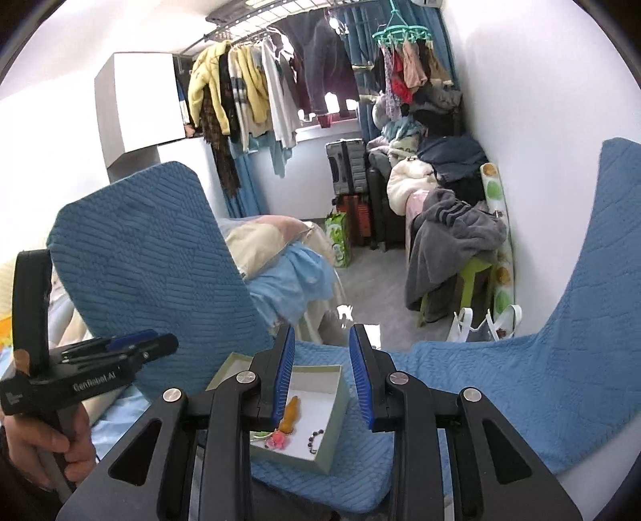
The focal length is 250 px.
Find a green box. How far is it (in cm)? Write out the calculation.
Position in the image: (335, 221)
Edges: (334, 213), (341, 267)
Size in pixels = sqrt((341 - 334)^2 + (267 - 213)^2) = 54 px
Actual size ≈ 37.0 cm
Distance = focal length * actual size / size in pixels = 250 * 37.0 / 54 = 171.3 cm
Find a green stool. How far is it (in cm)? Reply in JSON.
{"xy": [475, 265], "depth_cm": 72.4}
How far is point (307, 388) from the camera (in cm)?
45.7
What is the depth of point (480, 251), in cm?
69.5
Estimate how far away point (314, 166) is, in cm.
224.7
